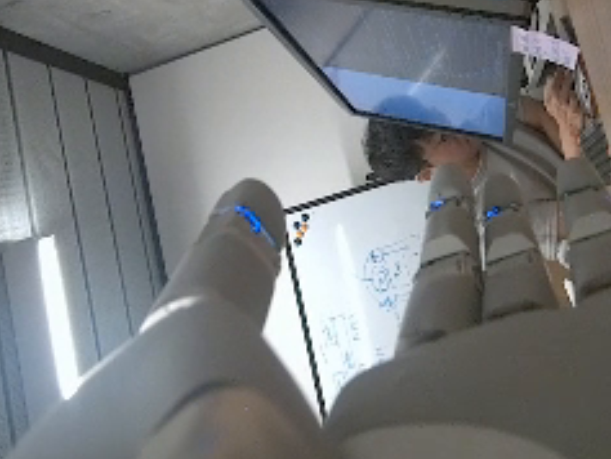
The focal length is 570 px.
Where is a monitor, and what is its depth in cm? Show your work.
Location: (400, 45)
Endpoints: (276, 37), (519, 71)
Apparent size = √((519 - 276)² + (71 - 37)²) = 245 px
True size ≈ 35.5 cm
Depth = focal length · true size / apparent size = 570 · 35.5 / 245 = 82.6 cm
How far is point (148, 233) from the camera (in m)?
2.420
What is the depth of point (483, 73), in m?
0.787
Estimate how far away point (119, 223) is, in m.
2.258
